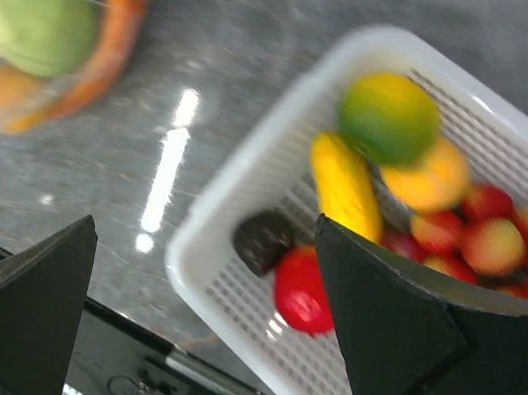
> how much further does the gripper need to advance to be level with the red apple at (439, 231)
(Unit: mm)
79 millimeters.
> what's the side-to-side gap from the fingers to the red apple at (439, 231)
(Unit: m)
Right: 0.182 meters.
